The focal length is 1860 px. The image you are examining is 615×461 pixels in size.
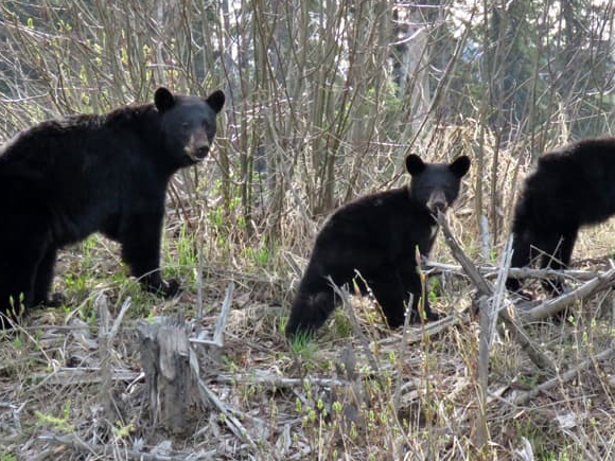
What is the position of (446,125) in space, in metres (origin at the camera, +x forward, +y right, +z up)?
(19.75, 1.48, 1.11)

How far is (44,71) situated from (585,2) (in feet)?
20.3

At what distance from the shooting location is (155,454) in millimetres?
11193

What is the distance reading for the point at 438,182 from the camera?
14.3 metres

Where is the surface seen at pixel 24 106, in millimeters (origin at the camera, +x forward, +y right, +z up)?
(18906, -2861, 1256)

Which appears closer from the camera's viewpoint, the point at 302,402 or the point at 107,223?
the point at 302,402

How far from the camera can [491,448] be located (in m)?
9.87

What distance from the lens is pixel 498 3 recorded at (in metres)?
17.7

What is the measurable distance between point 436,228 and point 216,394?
291 centimetres

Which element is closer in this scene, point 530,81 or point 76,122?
point 76,122

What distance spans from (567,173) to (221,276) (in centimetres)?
311

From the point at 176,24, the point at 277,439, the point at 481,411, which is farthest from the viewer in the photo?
the point at 176,24

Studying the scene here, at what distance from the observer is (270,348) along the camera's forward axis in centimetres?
1385

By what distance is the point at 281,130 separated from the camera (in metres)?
17.4

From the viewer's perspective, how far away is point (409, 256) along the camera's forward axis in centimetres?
1405

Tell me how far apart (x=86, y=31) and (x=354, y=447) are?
11.1m

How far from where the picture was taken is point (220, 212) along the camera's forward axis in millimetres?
17405

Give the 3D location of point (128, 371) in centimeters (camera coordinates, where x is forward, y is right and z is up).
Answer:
(1256, -120, -95)

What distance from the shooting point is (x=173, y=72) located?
18.3m

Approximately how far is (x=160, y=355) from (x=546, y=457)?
2436 mm

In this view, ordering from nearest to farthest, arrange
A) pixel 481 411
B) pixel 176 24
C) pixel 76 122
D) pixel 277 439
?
pixel 481 411
pixel 277 439
pixel 76 122
pixel 176 24

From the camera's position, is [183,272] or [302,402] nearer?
[302,402]

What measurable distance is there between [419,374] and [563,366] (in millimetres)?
978
